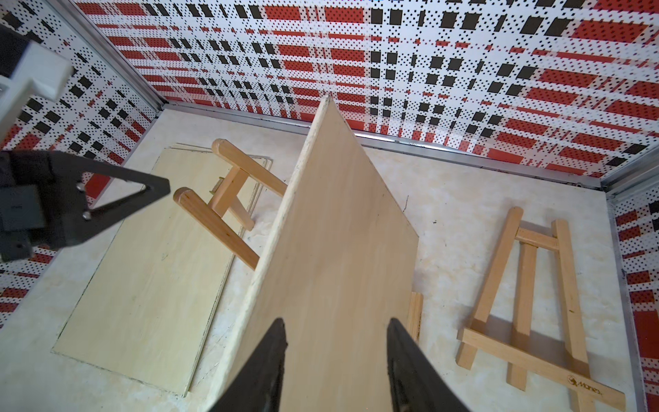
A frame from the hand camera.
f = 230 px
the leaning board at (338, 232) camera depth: 20.4 centimetres
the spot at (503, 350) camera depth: 33.2 centimetres
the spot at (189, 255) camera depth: 49.6 centimetres
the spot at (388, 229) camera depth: 29.6 centimetres
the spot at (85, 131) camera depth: 60.8 centimetres
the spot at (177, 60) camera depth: 59.4 centimetres
